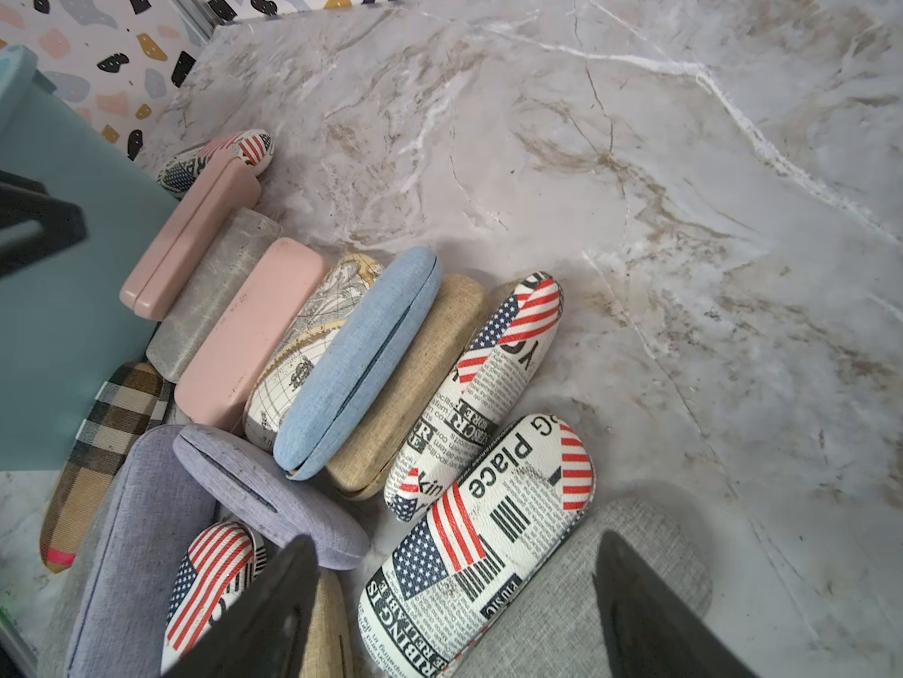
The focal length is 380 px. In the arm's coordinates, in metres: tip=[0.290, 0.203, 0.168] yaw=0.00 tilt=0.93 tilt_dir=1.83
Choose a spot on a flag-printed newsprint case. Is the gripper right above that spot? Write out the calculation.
Flag-printed newsprint case: pixel (481, 542)
Going straight down, the gripper lands at: (531, 537)
Gap right in the image ≈ -0.027 m
Gap up in the image ≈ -0.003 m
Image right, in the arm's axes = (cos(yaw), sin(yaw)) = (cos(0.00), sin(0.00)) = (1.000, 0.000)
Image up, in the arm's axes = (-sin(yaw), cos(yaw)) = (0.000, 1.000)
Move = gap right * image right + gap up * image up = -0.027 * (1.000, 0.000) + (-0.003) * (0.000, 1.000) = (-0.027, -0.003) m
New position = tip + move = (0.290, 0.203) + (-0.027, -0.003) = (0.263, 0.200) m
Distance to move = sqrt((-0.027)^2 + (-0.003)^2) = 0.027 m
Lined up (within 0.02 m)? 0.027 >= 0.02, so no
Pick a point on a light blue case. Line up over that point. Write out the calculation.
Light blue case: pixel (371, 342)
Going straight down, the gripper lands at: (531, 537)
Gap right in the image ≈ -0.083 m
Gap up in the image ≈ 0.097 m
Image right, in the arm's axes = (cos(yaw), sin(yaw)) = (cos(0.00), sin(0.00)) = (1.000, 0.000)
Image up, in the arm's axes = (-sin(yaw), cos(yaw)) = (0.000, 1.000)
Move = gap right * image right + gap up * image up = -0.083 * (1.000, 0.000) + 0.097 * (0.000, 1.000) = (-0.083, 0.097) m
New position = tip + move = (0.290, 0.203) + (-0.083, 0.097) = (0.207, 0.300) m
Distance to move = sqrt((-0.083)^2 + 0.097^2) = 0.128 m
Lined up already (within 0.02 m)? 0.128 >= 0.02, so no
